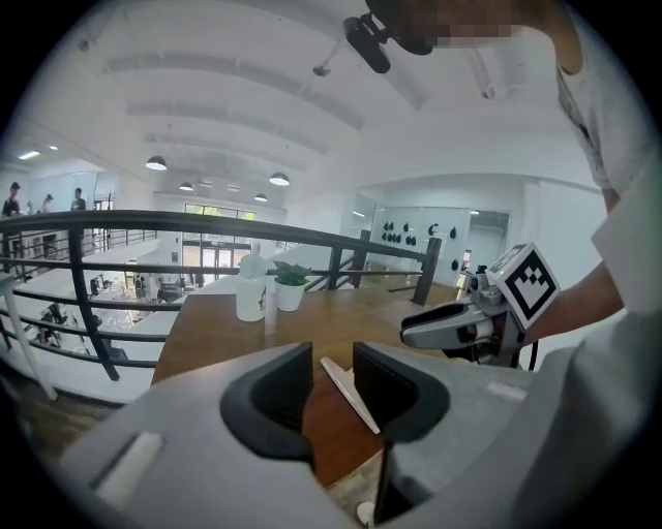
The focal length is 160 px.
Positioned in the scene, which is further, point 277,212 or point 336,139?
point 277,212

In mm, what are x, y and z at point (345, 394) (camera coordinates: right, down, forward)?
(23, 227, 229)

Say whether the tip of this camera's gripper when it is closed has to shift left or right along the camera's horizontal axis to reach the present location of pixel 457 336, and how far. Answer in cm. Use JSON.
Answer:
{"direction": "right", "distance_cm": 13.1}

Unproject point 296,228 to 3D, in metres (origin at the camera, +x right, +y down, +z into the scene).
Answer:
(-0.182, -0.185, 0.761)

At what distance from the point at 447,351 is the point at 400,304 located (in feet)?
2.040

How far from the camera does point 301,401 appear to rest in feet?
0.252

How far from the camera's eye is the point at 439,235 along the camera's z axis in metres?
3.338

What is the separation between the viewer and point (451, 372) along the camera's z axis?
4.8 cm

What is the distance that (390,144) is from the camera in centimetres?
231.4

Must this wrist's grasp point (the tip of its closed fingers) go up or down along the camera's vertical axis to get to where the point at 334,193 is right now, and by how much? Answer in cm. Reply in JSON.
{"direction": "up", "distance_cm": 189.3}

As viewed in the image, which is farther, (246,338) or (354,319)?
(354,319)

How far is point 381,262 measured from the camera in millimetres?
4344

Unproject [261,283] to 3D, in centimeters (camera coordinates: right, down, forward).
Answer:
(-19.1, 4.8, 39.5)

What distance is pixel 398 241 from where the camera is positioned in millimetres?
4211

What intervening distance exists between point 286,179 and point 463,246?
4456 mm

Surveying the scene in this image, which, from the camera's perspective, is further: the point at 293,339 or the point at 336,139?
the point at 336,139

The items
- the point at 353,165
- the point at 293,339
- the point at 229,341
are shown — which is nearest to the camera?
the point at 229,341

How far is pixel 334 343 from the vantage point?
377 mm

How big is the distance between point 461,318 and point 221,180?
657.8 centimetres

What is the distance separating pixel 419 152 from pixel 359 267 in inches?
90.31

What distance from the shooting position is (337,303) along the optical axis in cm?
64.1

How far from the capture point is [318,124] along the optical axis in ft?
9.166

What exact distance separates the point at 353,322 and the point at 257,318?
0.300 metres

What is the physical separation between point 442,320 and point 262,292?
0.403 m

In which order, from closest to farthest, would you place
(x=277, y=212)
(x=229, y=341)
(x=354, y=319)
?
(x=229, y=341)
(x=354, y=319)
(x=277, y=212)

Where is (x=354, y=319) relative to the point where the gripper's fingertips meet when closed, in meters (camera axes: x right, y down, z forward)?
(0.067, 0.135, 0.412)

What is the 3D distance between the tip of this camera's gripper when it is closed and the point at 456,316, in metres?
0.148
